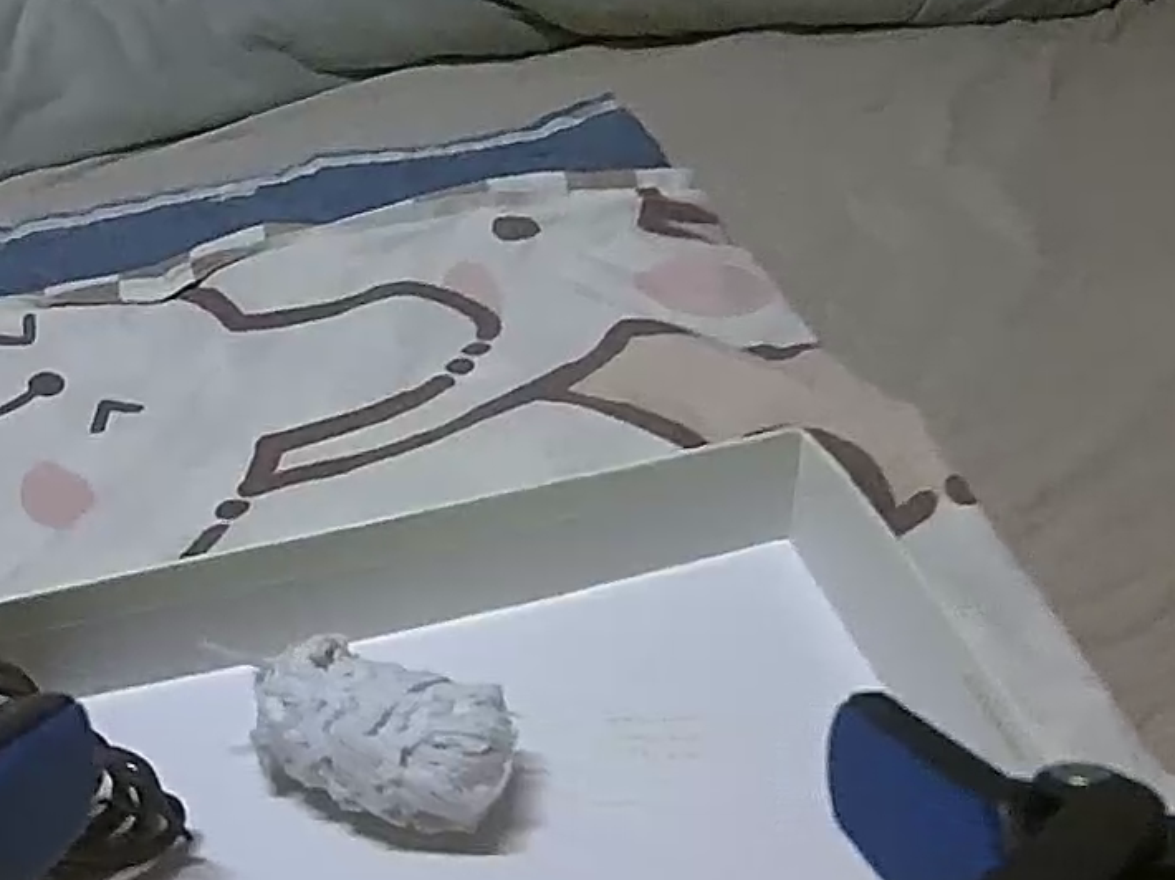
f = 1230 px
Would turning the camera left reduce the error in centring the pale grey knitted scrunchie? Yes.
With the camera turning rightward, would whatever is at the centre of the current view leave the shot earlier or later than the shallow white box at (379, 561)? Later.
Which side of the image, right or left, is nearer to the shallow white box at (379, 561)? Left.
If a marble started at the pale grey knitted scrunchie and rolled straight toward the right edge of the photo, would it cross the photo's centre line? Yes.
